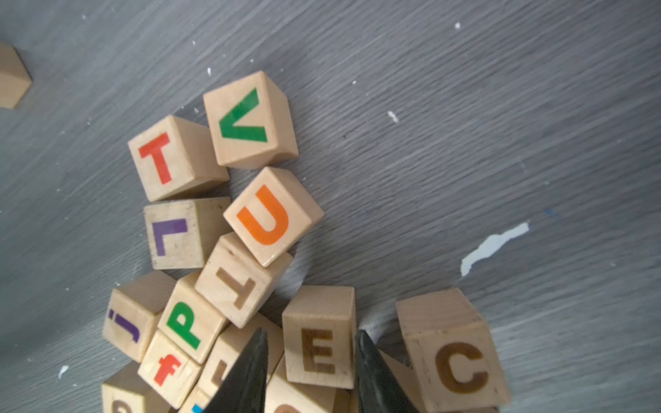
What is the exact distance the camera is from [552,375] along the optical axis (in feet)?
0.34

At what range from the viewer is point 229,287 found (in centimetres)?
10.3

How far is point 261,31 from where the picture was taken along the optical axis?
11.7 centimetres

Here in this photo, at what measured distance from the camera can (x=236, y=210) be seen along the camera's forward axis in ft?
0.33

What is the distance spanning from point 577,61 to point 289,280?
0.15 meters

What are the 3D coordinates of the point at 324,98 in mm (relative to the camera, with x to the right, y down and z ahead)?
(1, -50, 113)

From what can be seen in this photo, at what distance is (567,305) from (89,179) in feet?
0.90

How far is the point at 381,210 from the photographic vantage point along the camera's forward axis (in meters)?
0.11

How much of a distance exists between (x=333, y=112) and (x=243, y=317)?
9.8 centimetres

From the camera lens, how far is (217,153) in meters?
0.10

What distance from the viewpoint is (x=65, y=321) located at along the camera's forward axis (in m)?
0.18

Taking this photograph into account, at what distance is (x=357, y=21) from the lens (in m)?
0.11

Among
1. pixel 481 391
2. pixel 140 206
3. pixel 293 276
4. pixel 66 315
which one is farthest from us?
pixel 66 315

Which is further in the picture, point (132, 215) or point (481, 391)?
point (132, 215)

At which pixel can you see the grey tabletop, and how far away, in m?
(465,125), 0.101 m

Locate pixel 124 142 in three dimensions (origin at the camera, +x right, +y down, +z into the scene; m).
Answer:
(-0.125, -0.038, 0.146)

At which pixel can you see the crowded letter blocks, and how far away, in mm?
[185,232], 106 mm

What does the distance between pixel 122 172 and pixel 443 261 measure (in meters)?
0.20

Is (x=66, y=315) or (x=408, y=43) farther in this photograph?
(x=66, y=315)
